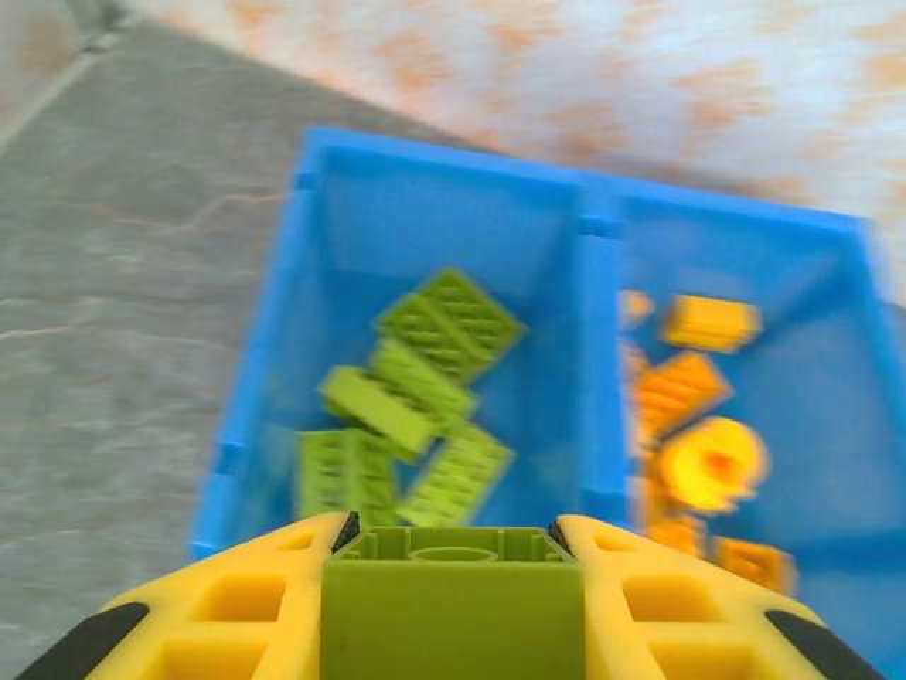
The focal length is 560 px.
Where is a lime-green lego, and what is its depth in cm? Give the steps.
Position in the image: (517, 626)
Edge pixels: (322, 603), (582, 603)
Span in pixels = 582 − 322 = 260 px
Actual span ≈ 2.9 cm
Distance = focal length × actual span ÷ span in pixels = 560 × 2.9 ÷ 260 = 6.2 cm
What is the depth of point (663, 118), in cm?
38.4
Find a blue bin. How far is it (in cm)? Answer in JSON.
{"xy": [382, 211], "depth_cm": 31.6}
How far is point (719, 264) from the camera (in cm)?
32.9
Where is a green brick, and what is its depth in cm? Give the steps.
Position in the image: (398, 367)
Edge pixels: (378, 347), (464, 421)
Span in pixels = √((464 − 378)² + (421 − 347)²) = 113 px
Actual span ≈ 6.5 cm
Distance = focal length × actual span ÷ span in pixels = 560 × 6.5 ÷ 113 = 32.2 cm
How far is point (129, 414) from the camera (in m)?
0.318
